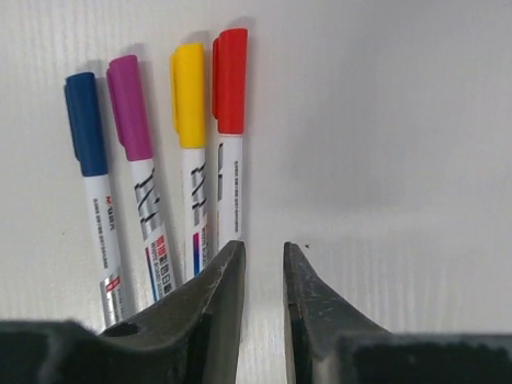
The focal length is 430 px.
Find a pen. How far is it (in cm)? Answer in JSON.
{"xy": [123, 70], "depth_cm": 17.2}
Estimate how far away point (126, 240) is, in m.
0.191
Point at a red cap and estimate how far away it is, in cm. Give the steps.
Location: (230, 45)
Opposite edges: (230, 29), (230, 134)
Apparent size = 134 - 29 = 105 px
Physical size ≈ 4.2 cm
Distance from the camera = focal length * physical size / apparent size = 430 * 4.2 / 105 = 17.2 cm
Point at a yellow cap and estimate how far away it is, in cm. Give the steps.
Location: (189, 56)
Opposite edges: (187, 44), (188, 147)
Apparent size = sqrt((188 - 187)^2 + (147 - 44)^2) = 103 px
Physical size ≈ 4.1 cm
Distance from the camera = focal length * physical size / apparent size = 430 * 4.1 / 103 = 17.1 cm
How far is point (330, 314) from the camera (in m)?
0.090
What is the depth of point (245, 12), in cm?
17.7
